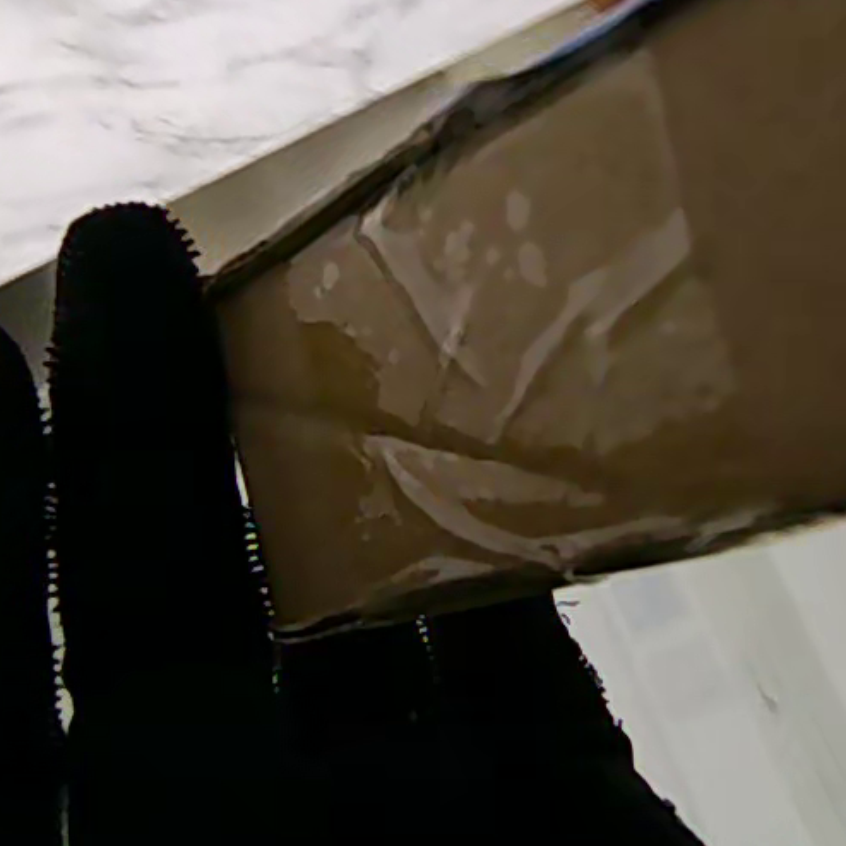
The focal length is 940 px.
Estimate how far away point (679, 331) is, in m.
0.075
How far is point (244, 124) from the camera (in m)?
0.439
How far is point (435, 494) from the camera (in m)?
0.091
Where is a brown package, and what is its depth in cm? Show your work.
Pixel: (649, 331)
Endpoints: (556, 60), (691, 554)
Size in the image = sqrt((691 - 556)^2 + (554 - 60)^2) = 512 px
Real size: about 4.3 cm
Depth = focal length * real size / size in the image = 940 * 4.3 / 512 = 7.9 cm
